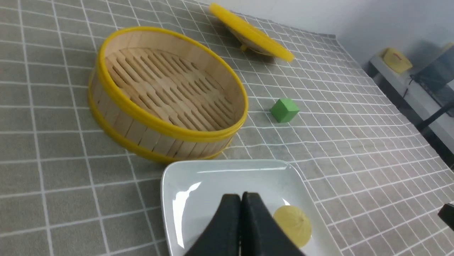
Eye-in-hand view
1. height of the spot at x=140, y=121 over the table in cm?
about 5.6cm
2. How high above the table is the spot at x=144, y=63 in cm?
about 2.7cm
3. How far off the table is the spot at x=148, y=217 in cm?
about 0.0cm
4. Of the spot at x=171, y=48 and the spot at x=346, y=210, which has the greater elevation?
the spot at x=171, y=48
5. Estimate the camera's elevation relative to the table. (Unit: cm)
about 32.8cm
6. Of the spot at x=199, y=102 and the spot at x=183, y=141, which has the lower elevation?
the spot at x=199, y=102
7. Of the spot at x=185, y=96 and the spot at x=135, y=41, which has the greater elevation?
the spot at x=135, y=41
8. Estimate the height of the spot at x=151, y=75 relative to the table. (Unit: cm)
about 2.7cm
